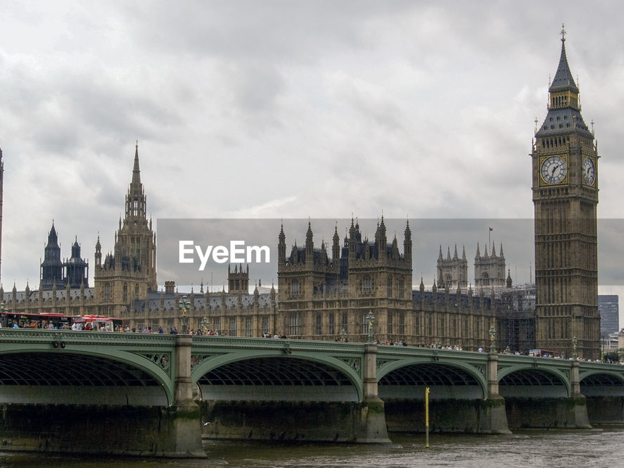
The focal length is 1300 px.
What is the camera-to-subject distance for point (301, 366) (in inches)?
3077

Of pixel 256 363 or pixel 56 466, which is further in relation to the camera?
pixel 256 363

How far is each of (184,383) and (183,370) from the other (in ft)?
2.24

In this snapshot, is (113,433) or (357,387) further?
(357,387)

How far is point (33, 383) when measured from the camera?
232 feet

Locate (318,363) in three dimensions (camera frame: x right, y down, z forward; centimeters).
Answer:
(39, 758, 7623)

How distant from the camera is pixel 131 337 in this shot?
62.3 meters

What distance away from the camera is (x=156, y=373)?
209 ft

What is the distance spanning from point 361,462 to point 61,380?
16722 millimetres

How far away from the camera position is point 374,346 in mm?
79669

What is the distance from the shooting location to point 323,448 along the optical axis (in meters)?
76.5

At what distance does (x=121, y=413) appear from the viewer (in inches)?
2650

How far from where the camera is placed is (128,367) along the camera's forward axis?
64.2m

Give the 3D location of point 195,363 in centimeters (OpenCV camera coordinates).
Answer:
(-599, 670, 6696)

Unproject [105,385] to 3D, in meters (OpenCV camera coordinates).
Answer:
(-10.86, 7.94, 68.18)

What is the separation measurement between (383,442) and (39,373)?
22.5 m

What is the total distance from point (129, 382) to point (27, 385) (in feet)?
24.2

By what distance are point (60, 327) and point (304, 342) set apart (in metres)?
13.7

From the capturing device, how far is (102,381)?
68.0 meters

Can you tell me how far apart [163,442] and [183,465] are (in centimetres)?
313

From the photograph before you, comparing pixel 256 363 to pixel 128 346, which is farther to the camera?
pixel 256 363
